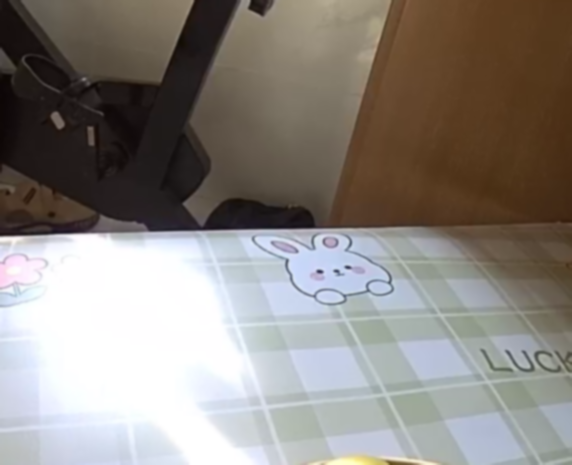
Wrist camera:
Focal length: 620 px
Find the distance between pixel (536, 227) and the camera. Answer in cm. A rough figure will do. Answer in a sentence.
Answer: Along the camera's viewing axis, pixel (536, 227) is 53 centimetres out.
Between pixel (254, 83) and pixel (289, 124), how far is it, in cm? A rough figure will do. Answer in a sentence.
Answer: The straight-line distance between pixel (289, 124) and pixel (254, 83) is 12 centimetres.
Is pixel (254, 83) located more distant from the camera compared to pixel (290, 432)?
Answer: Yes.
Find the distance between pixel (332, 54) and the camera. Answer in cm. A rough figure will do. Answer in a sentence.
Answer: From the lens, pixel (332, 54) is about 127 centimetres away.
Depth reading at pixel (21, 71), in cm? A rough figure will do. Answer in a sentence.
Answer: The distance from the camera to pixel (21, 71) is 73 centimetres.
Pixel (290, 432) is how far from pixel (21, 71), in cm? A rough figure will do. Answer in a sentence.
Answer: A string stretched from pixel (21, 71) to pixel (290, 432) would measure 65 centimetres.
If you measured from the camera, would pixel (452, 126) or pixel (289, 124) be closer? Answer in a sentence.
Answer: In this photo, of pixel (452, 126) and pixel (289, 124), the one closer to the camera is pixel (452, 126).
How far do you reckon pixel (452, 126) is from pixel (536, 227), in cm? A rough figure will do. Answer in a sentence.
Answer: Pixel (452, 126) and pixel (536, 227) sit about 12 centimetres from each other.
